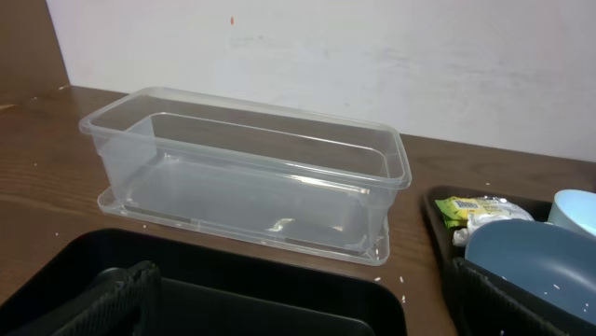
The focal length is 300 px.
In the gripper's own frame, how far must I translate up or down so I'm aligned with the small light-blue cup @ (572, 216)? 12.7 cm down
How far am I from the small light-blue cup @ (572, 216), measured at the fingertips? 39.8 cm
